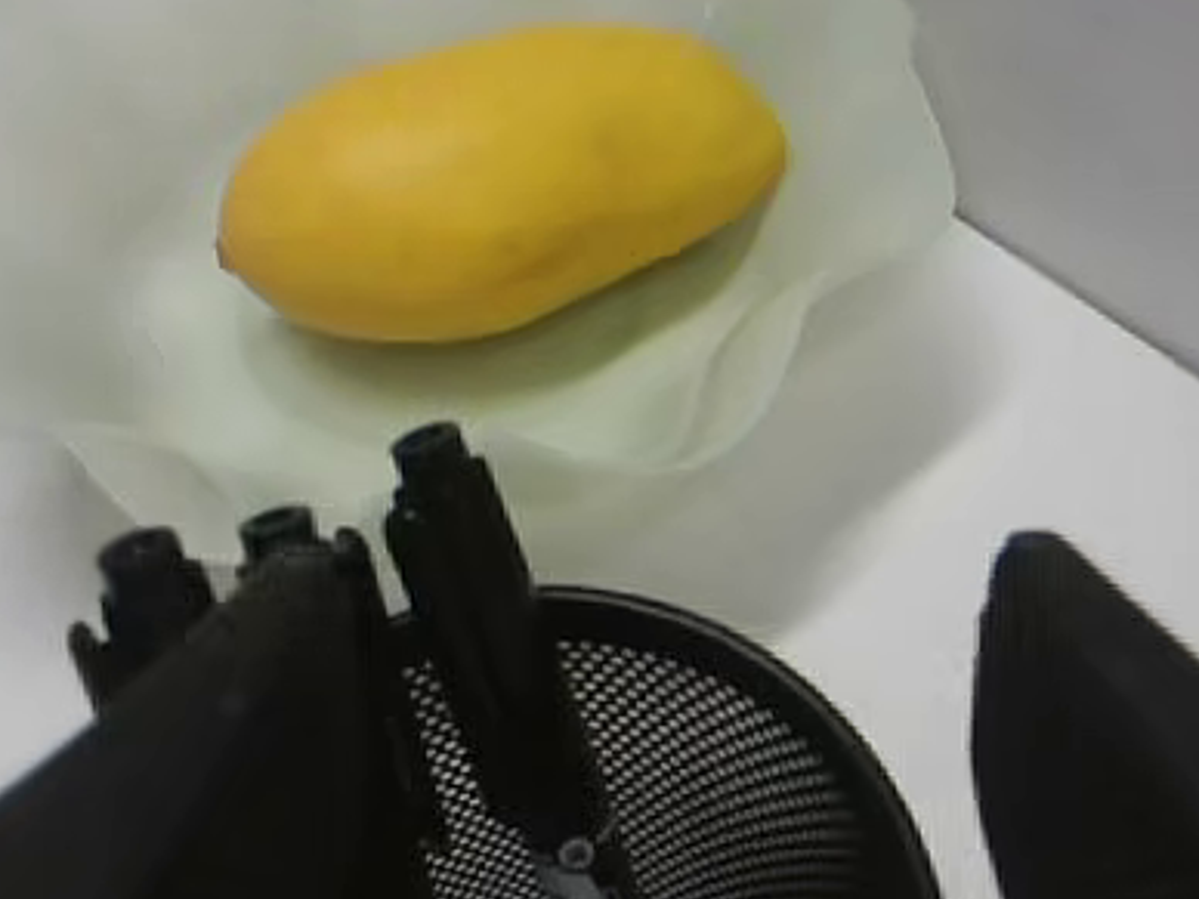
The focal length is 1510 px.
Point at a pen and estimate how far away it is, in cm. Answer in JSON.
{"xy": [449, 529], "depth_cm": 14.6}
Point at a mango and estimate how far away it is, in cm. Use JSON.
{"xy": [455, 189], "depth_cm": 30.1}
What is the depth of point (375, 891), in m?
0.14
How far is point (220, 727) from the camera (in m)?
0.09
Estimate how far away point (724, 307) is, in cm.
35.0
